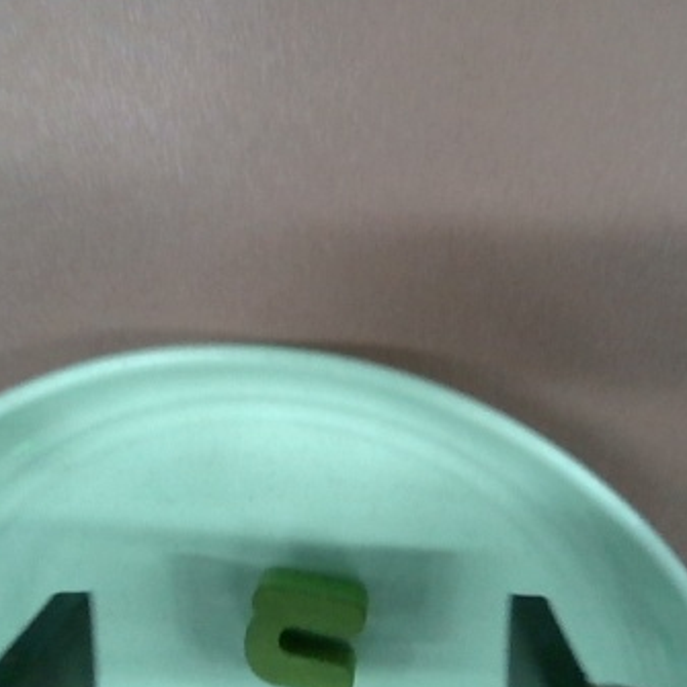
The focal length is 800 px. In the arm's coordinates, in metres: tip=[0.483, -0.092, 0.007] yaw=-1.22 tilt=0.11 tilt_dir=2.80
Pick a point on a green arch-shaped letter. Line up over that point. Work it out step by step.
Green arch-shaped letter: pixel (306, 628)
Spot straight below the gripper: (299, 647)
Error right in the picture ≈ 0.001 m
Error up in the picture ≈ 0.004 m
Picture right, in the arm's axes = (cos(yaw), sin(yaw)) = (cos(-1.22), sin(-1.22)) = (0.344, -0.939)
Picture up, in the arm's axes = (-sin(yaw), cos(yaw)) = (0.939, 0.344)
Move = error right · picture right + error up · picture up = 0.001 · (0.344, -0.939) + 0.004 · (0.939, 0.344) = (0.004, 0.000) m
Target = tip + move = (0.483, -0.092) + (0.004, 0.000) = (0.487, -0.092) m
Length of the move = √(0.004² + 0.000²) = 0.004 m
Lined up before the move (within 0.02 m)? 0.004 < 0.02, so yes
